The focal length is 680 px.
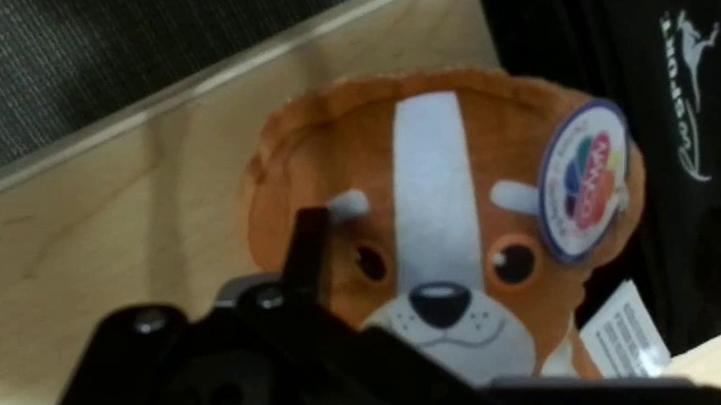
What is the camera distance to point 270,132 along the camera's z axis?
6.51 inches

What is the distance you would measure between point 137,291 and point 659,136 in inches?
6.51

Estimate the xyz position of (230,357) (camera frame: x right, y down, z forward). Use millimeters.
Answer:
(-21, 25, 114)

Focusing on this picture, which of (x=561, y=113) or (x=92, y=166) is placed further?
(x=92, y=166)

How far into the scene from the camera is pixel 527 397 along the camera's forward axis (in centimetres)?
9.3

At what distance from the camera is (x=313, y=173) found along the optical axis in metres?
0.16

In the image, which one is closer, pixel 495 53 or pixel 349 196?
pixel 349 196

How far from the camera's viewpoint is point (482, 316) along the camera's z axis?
0.509ft

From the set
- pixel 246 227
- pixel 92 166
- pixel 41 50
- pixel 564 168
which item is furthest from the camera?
pixel 41 50

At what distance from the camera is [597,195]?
0.518 ft

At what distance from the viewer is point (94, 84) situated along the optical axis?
3.086ft

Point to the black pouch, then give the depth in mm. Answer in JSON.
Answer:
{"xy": [720, 91], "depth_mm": 208}

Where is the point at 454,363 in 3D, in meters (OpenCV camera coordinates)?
(0.022, 0.038, 0.159)

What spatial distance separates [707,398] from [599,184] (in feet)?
0.24

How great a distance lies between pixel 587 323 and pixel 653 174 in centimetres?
4.9

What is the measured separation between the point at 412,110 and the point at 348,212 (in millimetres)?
28

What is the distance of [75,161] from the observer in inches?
7.65

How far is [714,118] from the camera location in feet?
0.68
